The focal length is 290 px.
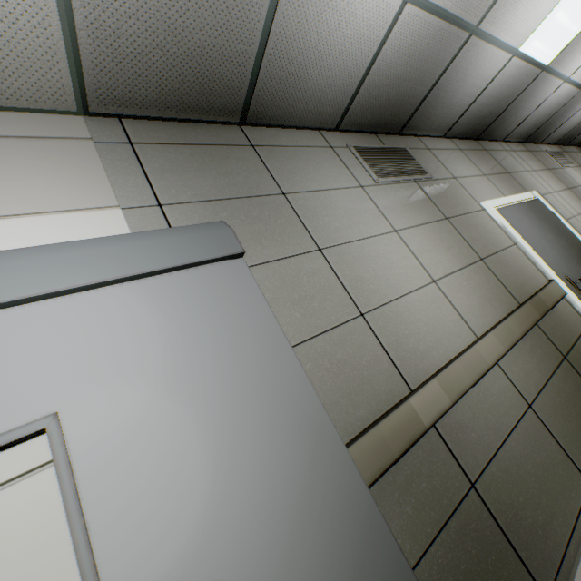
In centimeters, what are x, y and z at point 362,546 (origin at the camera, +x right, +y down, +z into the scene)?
(25, 90, 102)

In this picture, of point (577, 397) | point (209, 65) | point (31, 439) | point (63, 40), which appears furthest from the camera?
point (577, 397)

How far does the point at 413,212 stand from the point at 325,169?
2.87 feet

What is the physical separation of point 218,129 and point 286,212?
827 mm

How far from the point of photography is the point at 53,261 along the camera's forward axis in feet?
3.49

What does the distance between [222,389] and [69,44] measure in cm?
176

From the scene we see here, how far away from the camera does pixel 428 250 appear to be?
2338mm

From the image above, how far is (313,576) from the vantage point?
36.5 inches

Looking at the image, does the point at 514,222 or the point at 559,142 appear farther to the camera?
the point at 559,142

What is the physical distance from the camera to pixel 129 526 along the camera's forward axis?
2.71 ft

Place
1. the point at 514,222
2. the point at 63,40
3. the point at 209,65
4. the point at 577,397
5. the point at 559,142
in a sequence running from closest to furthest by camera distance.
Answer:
the point at 63,40 → the point at 209,65 → the point at 577,397 → the point at 514,222 → the point at 559,142

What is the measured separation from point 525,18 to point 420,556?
426 cm

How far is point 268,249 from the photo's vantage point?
1681 mm

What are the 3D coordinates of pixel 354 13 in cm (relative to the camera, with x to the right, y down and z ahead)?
(42, -181, 189)

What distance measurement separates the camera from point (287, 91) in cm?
214

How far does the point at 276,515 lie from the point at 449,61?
3719 mm

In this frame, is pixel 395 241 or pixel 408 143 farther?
pixel 408 143

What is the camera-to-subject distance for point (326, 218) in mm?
2037

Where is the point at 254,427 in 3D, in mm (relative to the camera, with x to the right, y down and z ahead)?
(-134, 511, 1086)

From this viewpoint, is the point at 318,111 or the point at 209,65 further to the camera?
the point at 318,111

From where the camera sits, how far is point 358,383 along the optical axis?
146cm

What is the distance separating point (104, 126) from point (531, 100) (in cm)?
550

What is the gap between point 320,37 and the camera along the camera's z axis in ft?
6.30
